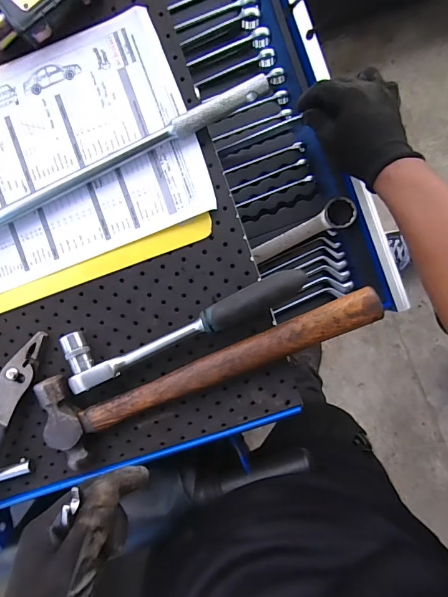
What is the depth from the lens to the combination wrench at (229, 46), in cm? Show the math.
Opposite edges: (189, 66), (269, 30)
Actual span across the line of sight ≈ 11.8 cm
Apparent span = √((269 − 189)² + (66 − 30)²) = 88 px
Focal length ≈ 380 px
Depth = focal length × actual span / apparent span = 380 × 11.8 / 88 = 51.0 cm
